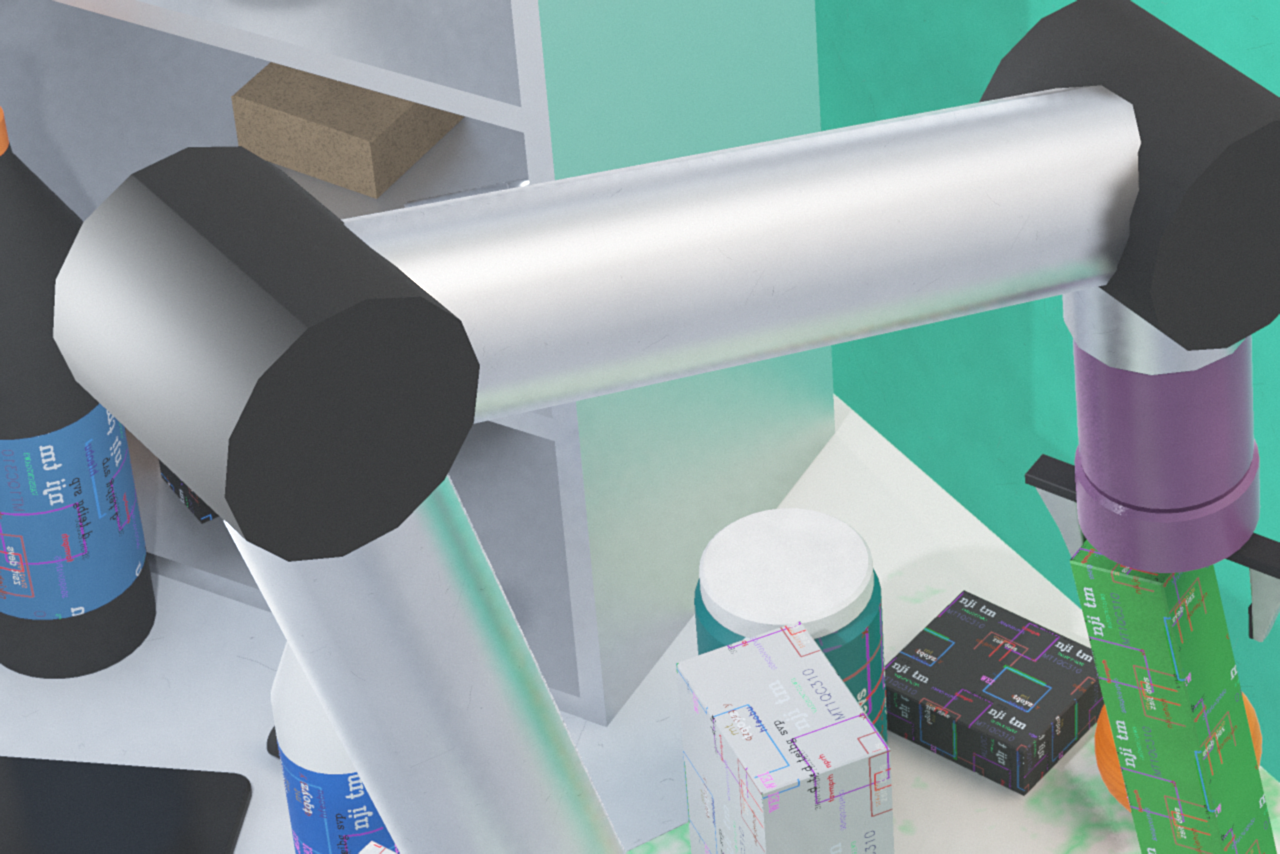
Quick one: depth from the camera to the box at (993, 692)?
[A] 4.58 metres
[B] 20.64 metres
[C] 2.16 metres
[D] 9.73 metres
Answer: [C]
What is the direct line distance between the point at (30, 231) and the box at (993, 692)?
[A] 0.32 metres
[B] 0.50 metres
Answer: [B]
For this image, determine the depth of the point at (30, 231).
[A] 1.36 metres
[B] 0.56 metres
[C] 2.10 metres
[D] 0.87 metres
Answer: [C]
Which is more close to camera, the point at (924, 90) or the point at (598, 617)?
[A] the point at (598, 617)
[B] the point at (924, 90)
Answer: [A]
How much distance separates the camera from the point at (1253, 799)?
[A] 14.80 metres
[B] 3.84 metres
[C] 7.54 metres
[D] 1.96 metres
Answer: [D]
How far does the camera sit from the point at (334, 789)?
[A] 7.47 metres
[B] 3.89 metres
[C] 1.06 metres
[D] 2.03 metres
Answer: [D]
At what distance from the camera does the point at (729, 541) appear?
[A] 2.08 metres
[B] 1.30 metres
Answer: [A]
